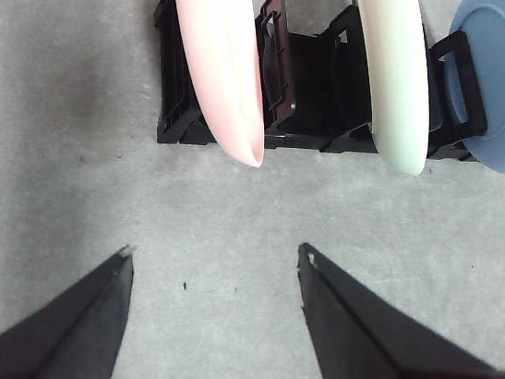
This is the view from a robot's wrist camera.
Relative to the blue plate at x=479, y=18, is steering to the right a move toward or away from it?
Toward.
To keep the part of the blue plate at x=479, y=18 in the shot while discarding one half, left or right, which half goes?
Left.
